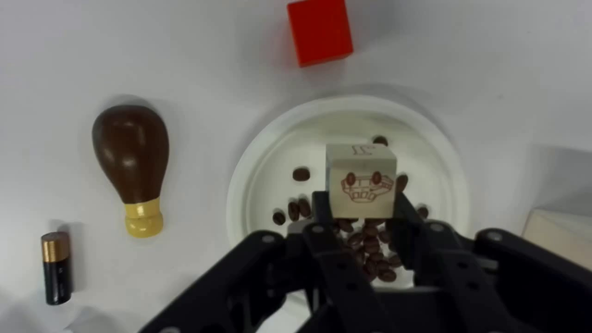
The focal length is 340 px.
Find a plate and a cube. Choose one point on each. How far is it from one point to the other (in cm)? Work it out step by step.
Plate: pixel (238, 199), depth ~ 21.3 cm
Cube: pixel (363, 185), depth ~ 15.3 cm
Offset across the image ~ 6.8 cm
Depth offset = 21.3 - 15.3 = 6.0 cm
Distance = sqrt(offset across the image**2 + depth offset**2) = sqrt(6.8**2 + 6.0**2) = 9.1 cm
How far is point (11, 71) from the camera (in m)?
0.21
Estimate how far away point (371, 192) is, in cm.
15.3
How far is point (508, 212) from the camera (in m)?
0.22
